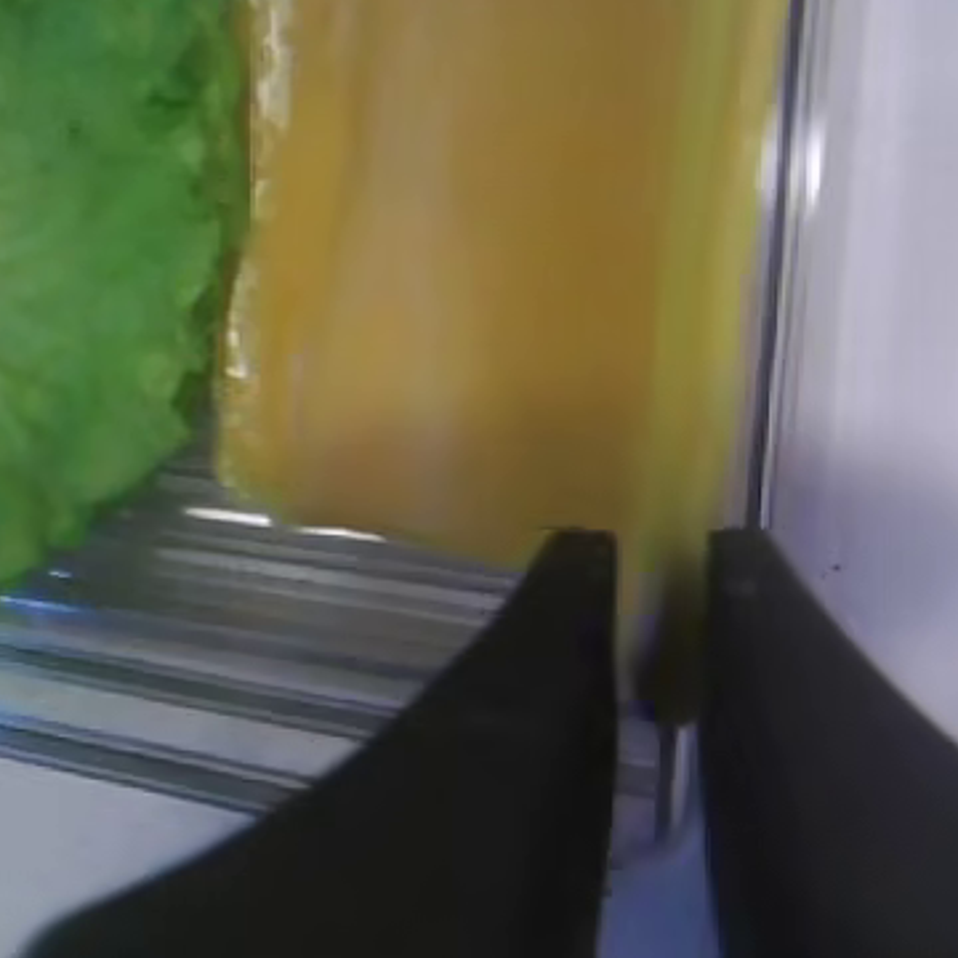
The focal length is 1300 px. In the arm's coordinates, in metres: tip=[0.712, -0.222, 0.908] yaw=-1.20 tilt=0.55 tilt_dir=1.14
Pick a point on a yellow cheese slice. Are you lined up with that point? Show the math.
Yellow cheese slice: at (493, 190)
Spot straight below the gripper: (674, 620)
Offset right in the image ~ -0.033 m
Offset up in the image ~ 0.046 m
Image right, in the arm's axes = (cos(yaw), sin(yaw)) = (cos(-1.20), sin(-1.20)) = (0.362, -0.932)
Image up, in the arm's axes = (-sin(yaw), cos(yaw)) = (0.932, 0.362)
Move = offset right * image right + offset up * image up = -0.033 * (0.362, -0.932) + 0.046 * (0.932, 0.362) = (0.031, 0.047) m
Target = tip + move = (0.712, -0.222) + (0.031, 0.047) = (0.743, -0.175) m
Length of the move = sqrt(0.031**2 + 0.047**2) = 0.056 m
Lined up (within 0.02 m)? 0.056 >= 0.02, so no
